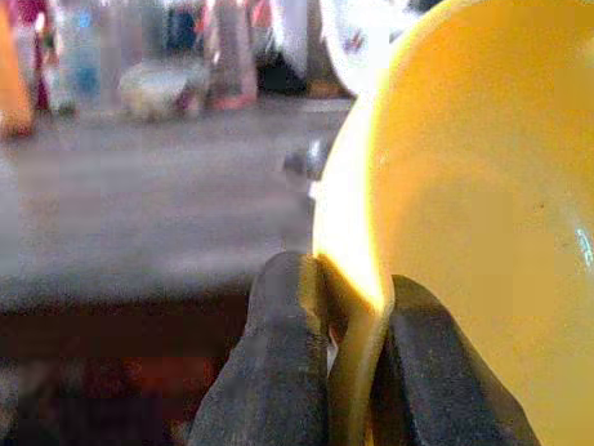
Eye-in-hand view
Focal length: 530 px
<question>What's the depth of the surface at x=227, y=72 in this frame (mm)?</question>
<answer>The surface at x=227, y=72 lies at roughly 791 mm from the camera.</answer>
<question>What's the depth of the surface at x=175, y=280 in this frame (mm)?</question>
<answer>The surface at x=175, y=280 lies at roughly 323 mm from the camera.</answer>
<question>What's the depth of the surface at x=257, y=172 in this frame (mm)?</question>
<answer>The surface at x=257, y=172 lies at roughly 479 mm from the camera.</answer>
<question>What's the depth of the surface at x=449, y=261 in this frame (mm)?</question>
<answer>The surface at x=449, y=261 lies at roughly 143 mm from the camera.</answer>
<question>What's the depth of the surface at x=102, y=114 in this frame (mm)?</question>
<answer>The surface at x=102, y=114 lies at roughly 744 mm from the camera.</answer>
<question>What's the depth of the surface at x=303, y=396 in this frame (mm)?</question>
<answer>The surface at x=303, y=396 lies at roughly 61 mm from the camera.</answer>
